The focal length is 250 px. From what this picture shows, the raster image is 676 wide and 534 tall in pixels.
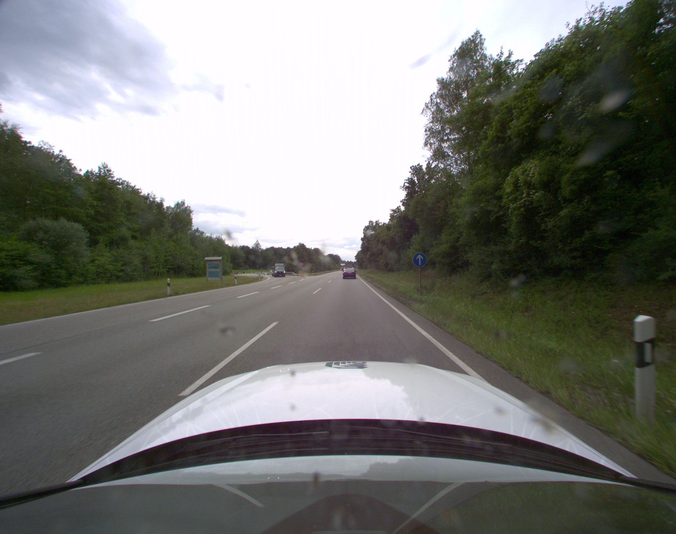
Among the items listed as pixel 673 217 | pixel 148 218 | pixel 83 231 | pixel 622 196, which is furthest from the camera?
pixel 148 218

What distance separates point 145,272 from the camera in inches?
1454

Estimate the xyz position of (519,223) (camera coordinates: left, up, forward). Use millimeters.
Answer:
(-6286, 1475, 9009)

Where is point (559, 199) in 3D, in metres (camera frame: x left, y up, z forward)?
(-6.65, 2.01, 7.77)

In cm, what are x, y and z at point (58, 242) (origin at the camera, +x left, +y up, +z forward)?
(2599, 211, 2309)

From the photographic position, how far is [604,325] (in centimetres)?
573

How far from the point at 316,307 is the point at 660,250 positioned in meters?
9.21

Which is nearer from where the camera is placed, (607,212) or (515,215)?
(607,212)

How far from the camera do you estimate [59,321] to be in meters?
7.75

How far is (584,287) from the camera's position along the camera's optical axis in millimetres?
7348

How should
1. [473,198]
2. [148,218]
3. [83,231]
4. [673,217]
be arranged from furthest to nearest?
[148,218] > [83,231] > [473,198] > [673,217]

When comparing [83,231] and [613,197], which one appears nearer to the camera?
[613,197]

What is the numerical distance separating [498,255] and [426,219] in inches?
447

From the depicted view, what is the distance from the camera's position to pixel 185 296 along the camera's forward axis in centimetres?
1455

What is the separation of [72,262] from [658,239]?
121ft

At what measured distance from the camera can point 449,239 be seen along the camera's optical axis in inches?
634

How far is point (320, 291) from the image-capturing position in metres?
15.8

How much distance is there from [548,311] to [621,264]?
2.06 m

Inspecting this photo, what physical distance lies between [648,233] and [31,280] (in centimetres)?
3501

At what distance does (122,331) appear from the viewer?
6.28 metres

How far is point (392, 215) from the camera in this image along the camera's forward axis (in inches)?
1993

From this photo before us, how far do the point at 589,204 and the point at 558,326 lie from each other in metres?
3.57
